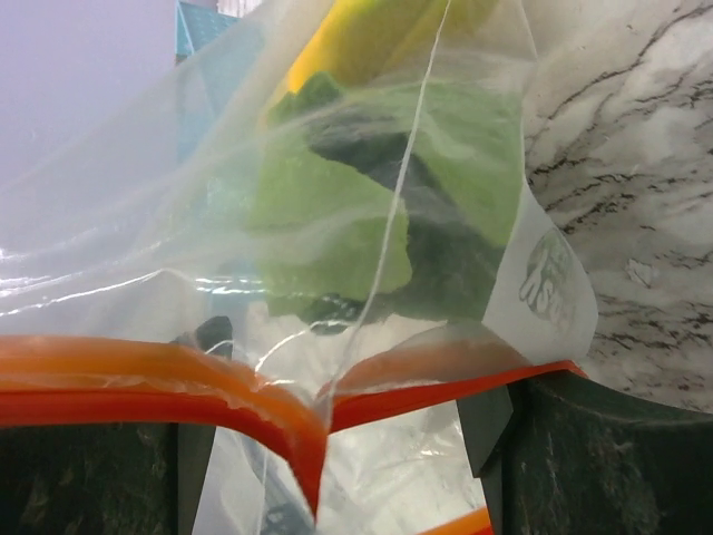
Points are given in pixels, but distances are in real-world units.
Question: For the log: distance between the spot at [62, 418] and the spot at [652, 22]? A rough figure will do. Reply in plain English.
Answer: 19 centimetres or so.

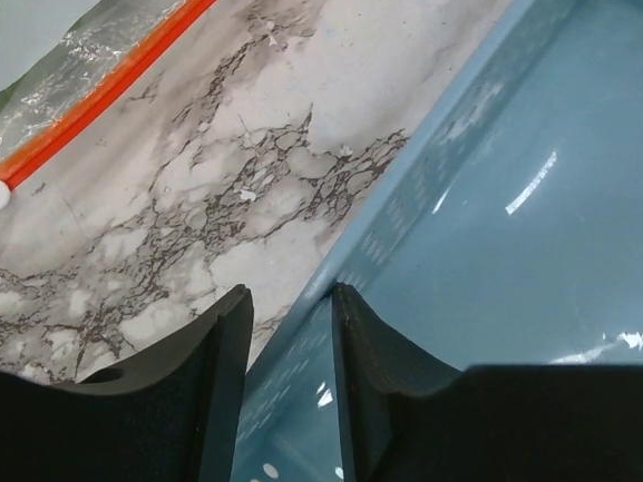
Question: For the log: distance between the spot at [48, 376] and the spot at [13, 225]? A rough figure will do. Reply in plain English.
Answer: 9 centimetres or so.

